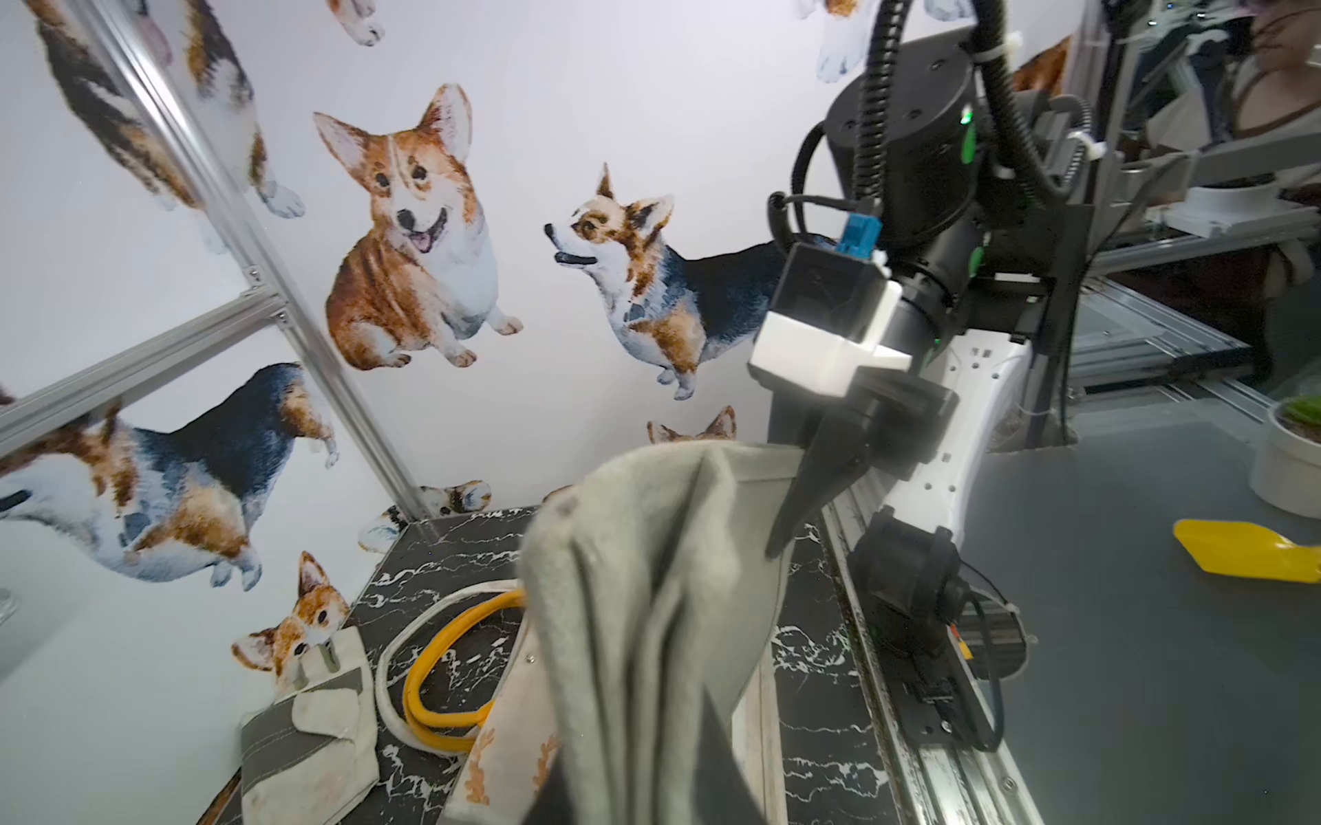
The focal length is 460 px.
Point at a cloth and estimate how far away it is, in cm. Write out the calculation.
Position in the image: (309, 740)
Edges: (243, 726), (376, 726)
Size in pixels = 376 - 243 = 133 px
Actual size ~ 14.9 cm
Distance = focal length * actual size / size in pixels = 460 * 14.9 / 133 = 51.5 cm
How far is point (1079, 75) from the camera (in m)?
0.456
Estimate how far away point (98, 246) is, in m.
0.506
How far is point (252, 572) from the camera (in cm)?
60.7
